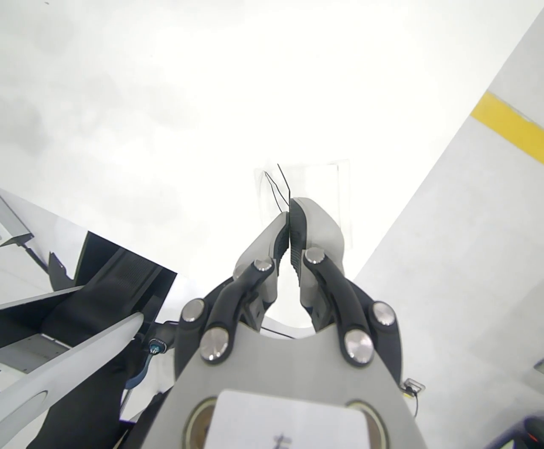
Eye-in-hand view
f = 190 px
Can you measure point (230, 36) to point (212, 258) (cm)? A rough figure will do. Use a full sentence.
The estimated distance from point (212, 258) to point (230, 36) is 25cm.
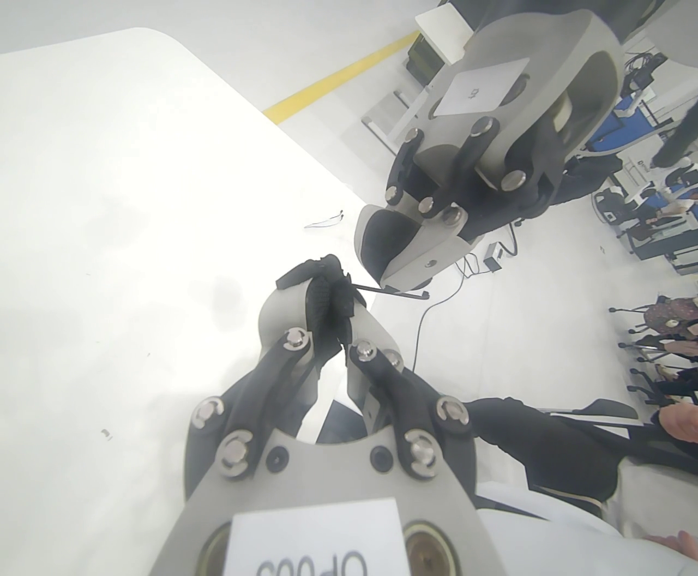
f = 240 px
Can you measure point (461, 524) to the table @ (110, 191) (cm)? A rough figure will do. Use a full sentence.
The estimated distance from the table @ (110, 191) to point (461, 524) is 44cm.
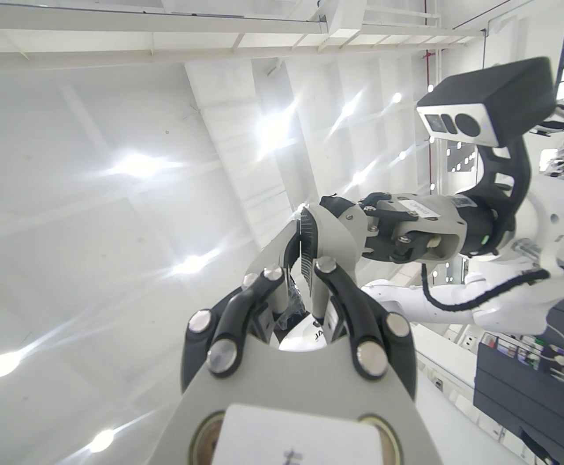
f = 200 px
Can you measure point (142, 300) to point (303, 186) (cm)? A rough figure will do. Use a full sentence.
The estimated distance from point (303, 186) to point (142, 300) is 427cm.
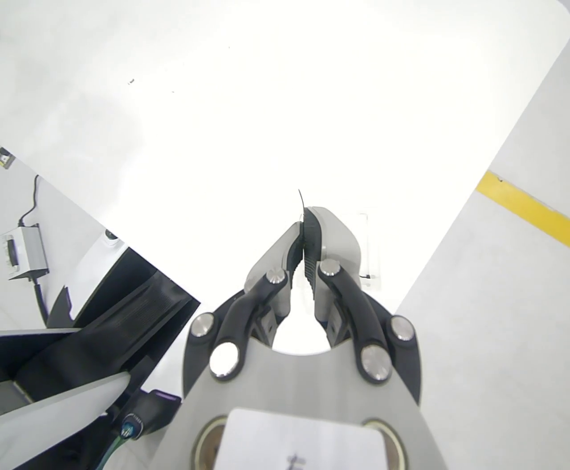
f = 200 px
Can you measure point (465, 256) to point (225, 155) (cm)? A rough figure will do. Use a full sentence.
The estimated distance from point (225, 155) to point (465, 256) is 87cm.
